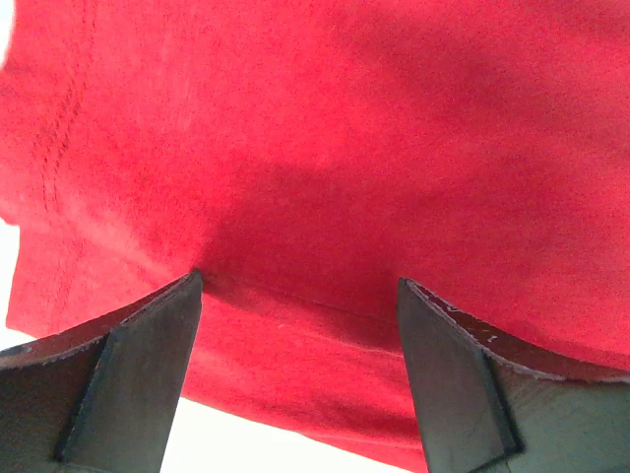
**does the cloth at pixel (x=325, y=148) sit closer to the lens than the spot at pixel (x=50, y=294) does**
Yep

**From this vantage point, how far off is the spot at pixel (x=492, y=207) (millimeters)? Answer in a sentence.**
Looking through the camera, the spot at pixel (x=492, y=207) is about 142 mm away.

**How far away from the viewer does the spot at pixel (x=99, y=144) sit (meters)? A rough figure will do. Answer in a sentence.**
From the viewpoint of this photo, the spot at pixel (x=99, y=144) is 0.14 m away.

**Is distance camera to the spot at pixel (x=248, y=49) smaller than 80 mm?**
Nope

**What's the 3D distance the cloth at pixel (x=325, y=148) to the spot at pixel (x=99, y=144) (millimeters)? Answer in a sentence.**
The Euclidean distance from the cloth at pixel (x=325, y=148) to the spot at pixel (x=99, y=144) measures 84 mm.

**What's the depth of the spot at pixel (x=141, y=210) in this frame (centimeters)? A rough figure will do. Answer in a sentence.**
The spot at pixel (x=141, y=210) lies at roughly 15 cm from the camera.

